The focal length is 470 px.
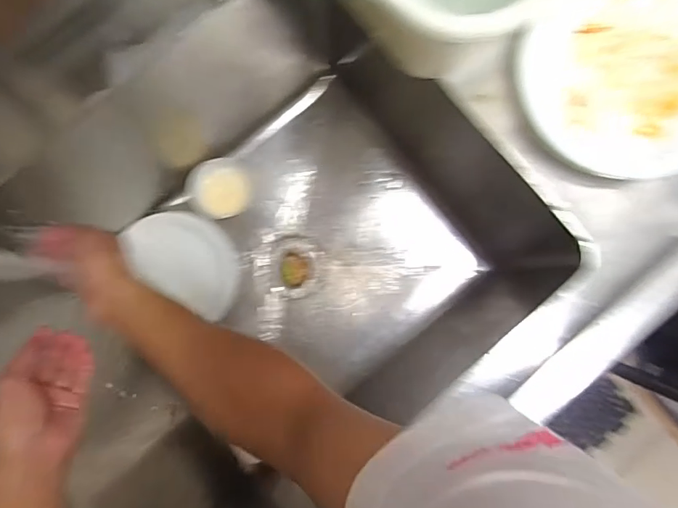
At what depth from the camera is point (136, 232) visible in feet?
2.730

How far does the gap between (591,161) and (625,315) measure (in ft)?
0.572

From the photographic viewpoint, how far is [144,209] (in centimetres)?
85.2

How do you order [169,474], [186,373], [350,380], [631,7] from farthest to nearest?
[350,380] > [169,474] > [631,7] > [186,373]

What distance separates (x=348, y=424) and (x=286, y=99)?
2.246ft

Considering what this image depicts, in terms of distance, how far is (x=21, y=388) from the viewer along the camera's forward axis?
1.439 feet

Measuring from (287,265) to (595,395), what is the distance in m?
0.957

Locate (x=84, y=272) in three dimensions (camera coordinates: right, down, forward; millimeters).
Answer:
(-243, 17, 458)

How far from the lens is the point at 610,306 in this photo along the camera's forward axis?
1.654ft

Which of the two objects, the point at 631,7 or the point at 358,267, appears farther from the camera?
the point at 358,267

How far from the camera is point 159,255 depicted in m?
0.830

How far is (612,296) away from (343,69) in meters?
0.601

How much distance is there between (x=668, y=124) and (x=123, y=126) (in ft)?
2.479

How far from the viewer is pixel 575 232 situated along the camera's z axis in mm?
507

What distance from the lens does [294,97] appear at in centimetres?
87.0

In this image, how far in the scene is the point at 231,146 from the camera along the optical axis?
88.4 cm

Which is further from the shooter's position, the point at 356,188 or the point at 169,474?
the point at 356,188

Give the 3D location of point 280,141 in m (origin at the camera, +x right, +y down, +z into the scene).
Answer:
(-0.110, -0.213, 0.876)

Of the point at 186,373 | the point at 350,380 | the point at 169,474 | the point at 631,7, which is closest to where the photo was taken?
the point at 186,373

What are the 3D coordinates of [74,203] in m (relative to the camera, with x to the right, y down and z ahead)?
(-0.422, -0.082, 0.760)

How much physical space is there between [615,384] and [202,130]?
4.281ft

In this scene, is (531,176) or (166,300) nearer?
(166,300)

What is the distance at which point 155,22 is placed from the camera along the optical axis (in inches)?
21.42
